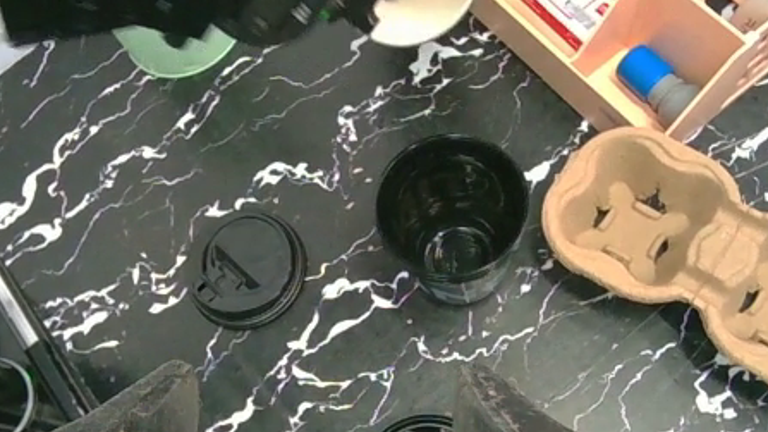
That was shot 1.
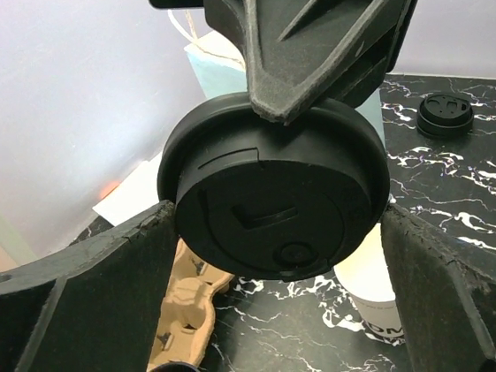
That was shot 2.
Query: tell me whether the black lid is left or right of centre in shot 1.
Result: Left
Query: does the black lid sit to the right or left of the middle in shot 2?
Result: Right
